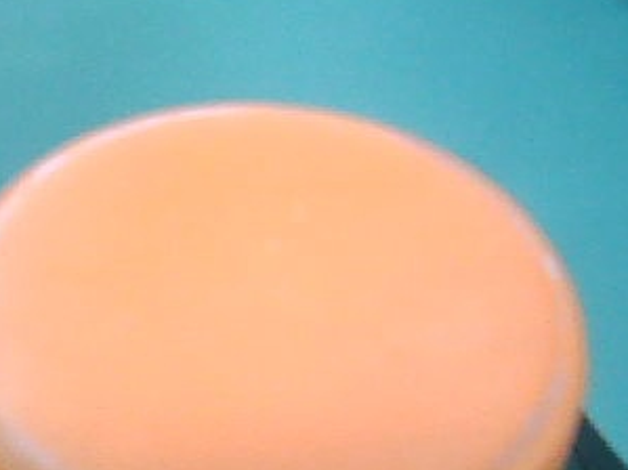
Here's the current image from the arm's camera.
(1) So how far away from us is pixel (563, 288) in this picture? Report lengths in m. Answer in JSON.
Solution: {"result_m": 0.088}
(2) Depth check: which is nearer the camera, pixel (440, 191) or pixel (620, 236)? Answer in JSON.
Solution: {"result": "pixel (440, 191)"}
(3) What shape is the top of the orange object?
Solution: Its top is round, appearing as an oval from this angle.
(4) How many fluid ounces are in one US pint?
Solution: 16 fluid ounces
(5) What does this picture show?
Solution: It is a blurry close-up of a smooth, round-topped, light orange object against a teal background.
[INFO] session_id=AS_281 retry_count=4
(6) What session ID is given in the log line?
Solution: The session ID is AS_281.
(7) For this image, determine the depth of the orange cylinder near (259, 334). Report lengths in m. Answer in JSON.
Solution: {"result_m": 0.081}
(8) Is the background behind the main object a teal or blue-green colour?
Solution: Yes, the background is teal.
